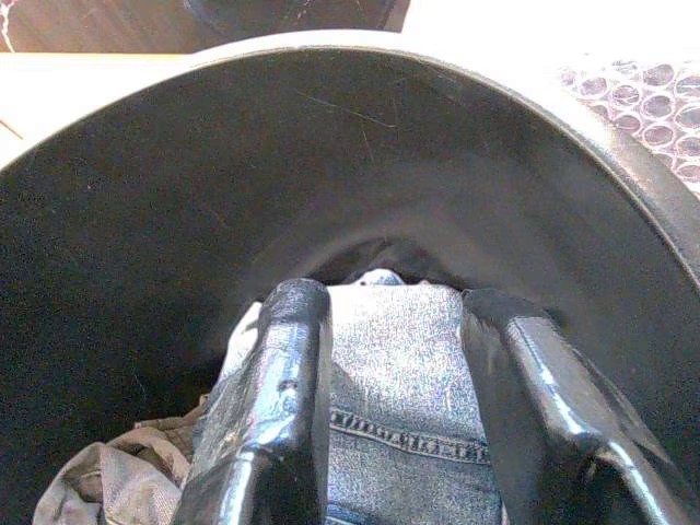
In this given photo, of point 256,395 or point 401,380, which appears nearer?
point 256,395

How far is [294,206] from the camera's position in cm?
25.2

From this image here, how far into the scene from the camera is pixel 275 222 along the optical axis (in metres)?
0.262

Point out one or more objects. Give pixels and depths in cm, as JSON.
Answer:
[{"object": "beige garment", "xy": [104, 481], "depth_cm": 21.1}]

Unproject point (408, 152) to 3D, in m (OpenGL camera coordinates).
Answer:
(0.024, 0.046, -0.192)

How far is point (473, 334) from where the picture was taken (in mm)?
93

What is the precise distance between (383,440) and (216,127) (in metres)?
0.172

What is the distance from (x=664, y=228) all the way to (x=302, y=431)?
3.44 inches

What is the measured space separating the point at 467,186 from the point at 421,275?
0.293 feet

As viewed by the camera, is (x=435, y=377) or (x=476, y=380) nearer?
(x=476, y=380)

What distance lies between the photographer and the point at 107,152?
0.652 feet

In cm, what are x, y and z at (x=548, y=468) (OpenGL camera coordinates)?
(2.7, -2.9, -6.1)

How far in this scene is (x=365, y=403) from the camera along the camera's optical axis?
0.236 meters

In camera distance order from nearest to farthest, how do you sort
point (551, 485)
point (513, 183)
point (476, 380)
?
point (551, 485)
point (476, 380)
point (513, 183)

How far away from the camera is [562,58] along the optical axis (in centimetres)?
15.2

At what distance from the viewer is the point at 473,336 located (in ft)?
0.307

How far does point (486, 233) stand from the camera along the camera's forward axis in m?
0.208

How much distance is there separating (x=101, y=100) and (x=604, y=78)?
0.619 ft
